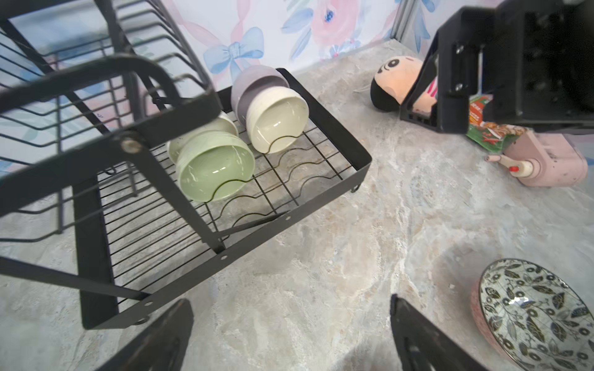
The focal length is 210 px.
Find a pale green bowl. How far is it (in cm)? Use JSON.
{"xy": [213, 170], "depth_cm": 34.6}
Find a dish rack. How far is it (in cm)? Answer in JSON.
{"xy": [257, 236], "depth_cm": 27.3}
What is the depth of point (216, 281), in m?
0.30
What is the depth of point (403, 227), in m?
0.34
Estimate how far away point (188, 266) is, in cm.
31.6
